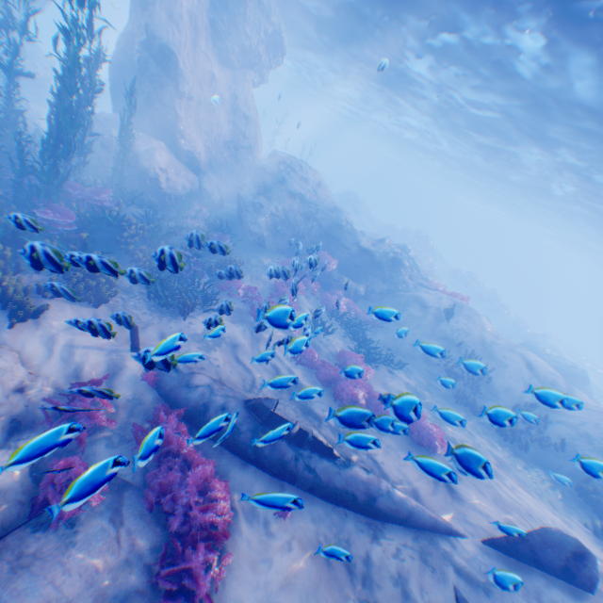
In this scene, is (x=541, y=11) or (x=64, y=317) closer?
(x=64, y=317)

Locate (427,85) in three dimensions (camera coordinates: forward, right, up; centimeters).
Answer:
(1830, 763, 1312)

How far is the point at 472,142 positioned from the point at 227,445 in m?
28.4

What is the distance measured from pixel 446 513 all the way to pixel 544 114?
17717mm

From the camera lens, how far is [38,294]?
7.83 meters

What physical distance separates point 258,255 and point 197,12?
12.4 m

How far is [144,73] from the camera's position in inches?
570

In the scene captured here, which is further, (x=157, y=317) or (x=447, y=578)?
(x=157, y=317)

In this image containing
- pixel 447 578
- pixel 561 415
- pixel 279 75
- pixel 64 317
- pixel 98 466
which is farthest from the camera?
pixel 279 75

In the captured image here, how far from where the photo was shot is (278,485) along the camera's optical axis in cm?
655

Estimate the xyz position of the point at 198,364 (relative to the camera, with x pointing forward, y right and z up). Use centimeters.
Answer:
(887, -303, -184)

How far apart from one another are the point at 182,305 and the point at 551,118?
18743 millimetres

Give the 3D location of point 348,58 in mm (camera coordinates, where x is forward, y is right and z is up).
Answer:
(21141, 3270, 17012)

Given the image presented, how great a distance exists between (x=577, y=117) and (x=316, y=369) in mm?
15714

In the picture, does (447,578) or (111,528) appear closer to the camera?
(111,528)

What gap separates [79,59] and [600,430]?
2144cm

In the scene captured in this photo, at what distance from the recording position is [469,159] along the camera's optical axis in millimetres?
30047

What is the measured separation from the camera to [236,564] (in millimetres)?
5117

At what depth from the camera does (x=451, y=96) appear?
708 inches

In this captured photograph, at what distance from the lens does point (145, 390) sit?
735 cm

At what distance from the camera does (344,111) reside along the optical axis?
41.2 meters

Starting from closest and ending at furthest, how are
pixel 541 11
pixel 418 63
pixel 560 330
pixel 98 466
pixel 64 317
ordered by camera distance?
pixel 98 466 < pixel 64 317 < pixel 541 11 < pixel 418 63 < pixel 560 330

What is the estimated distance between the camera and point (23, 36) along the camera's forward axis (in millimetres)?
10109
